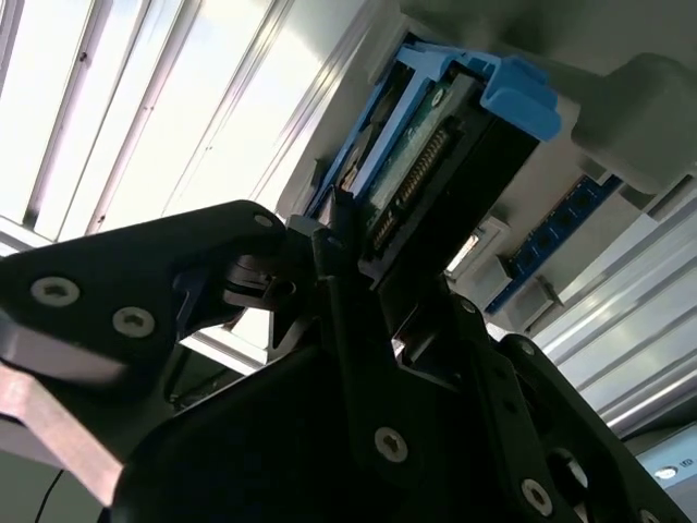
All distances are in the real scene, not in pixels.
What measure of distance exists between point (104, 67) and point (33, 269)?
0.23m

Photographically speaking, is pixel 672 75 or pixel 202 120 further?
pixel 202 120

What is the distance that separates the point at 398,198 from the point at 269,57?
17.3 cm

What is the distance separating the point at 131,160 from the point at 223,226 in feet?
0.72

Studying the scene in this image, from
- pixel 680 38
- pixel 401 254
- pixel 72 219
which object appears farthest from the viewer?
pixel 72 219

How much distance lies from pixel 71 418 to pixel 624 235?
0.33 metres

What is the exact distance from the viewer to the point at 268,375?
76 mm

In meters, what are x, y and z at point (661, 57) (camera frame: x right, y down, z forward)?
(0.082, -0.053, 0.111)

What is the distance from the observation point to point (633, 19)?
8.71 inches

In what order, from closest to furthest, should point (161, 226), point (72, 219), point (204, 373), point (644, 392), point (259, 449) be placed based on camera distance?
point (259, 449), point (161, 226), point (72, 219), point (644, 392), point (204, 373)

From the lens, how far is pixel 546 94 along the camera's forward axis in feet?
0.30

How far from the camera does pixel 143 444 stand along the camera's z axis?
58 mm

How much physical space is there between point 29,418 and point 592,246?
0.31 m

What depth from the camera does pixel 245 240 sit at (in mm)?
100

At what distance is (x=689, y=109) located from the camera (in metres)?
0.11

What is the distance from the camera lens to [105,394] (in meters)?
0.06

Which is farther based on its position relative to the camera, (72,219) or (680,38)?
(72,219)

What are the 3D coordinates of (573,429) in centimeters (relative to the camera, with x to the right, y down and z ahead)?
(5.2, 3.9, 9.7)

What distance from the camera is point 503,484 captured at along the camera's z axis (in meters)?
0.07

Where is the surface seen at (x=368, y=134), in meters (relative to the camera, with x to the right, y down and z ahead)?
(0.010, -0.054, 0.187)

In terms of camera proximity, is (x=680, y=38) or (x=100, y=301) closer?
(x=100, y=301)

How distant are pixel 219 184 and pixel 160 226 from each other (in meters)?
0.20

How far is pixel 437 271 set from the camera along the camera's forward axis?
0.11 m
